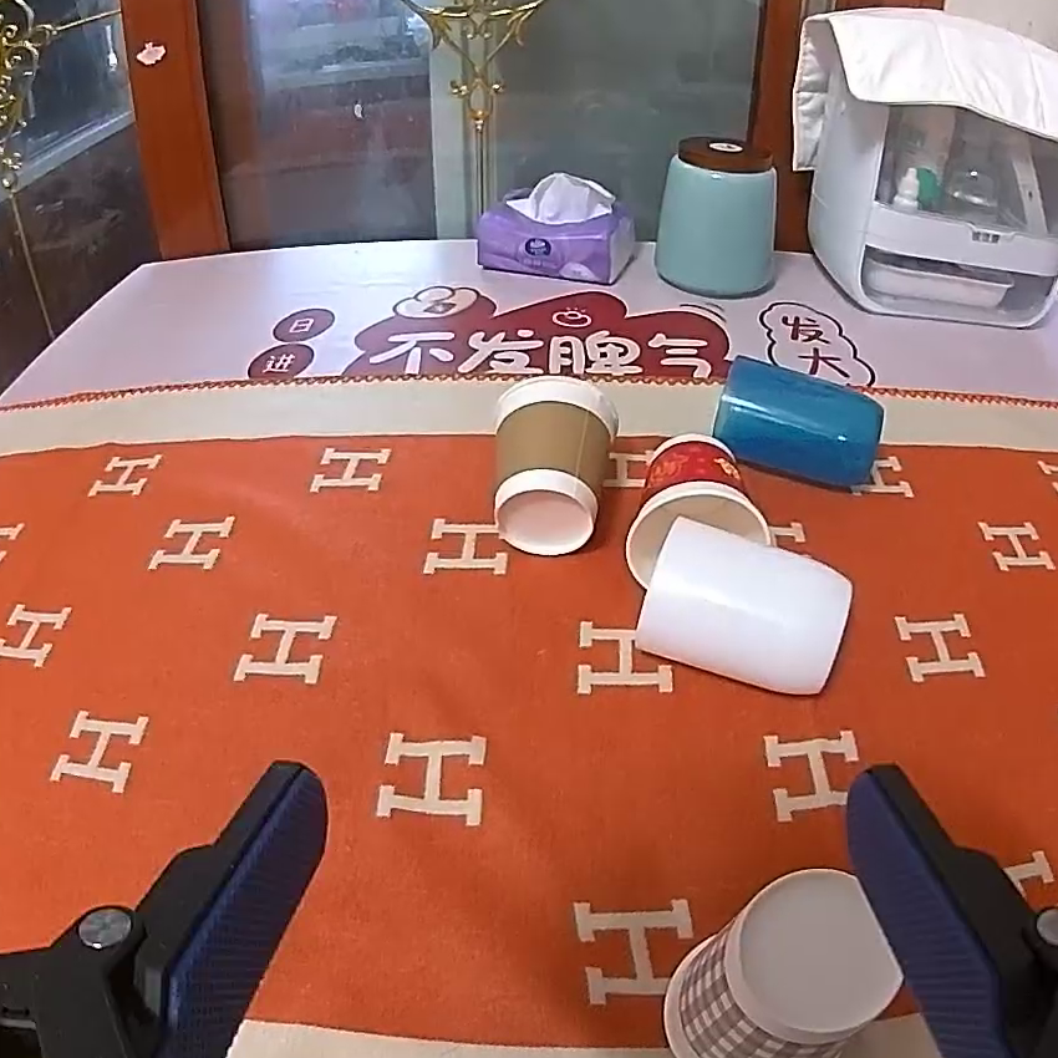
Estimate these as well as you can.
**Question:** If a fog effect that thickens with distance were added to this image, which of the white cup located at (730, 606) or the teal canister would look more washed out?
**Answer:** The teal canister

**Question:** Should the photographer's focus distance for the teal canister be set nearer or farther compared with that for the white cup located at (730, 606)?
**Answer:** Farther

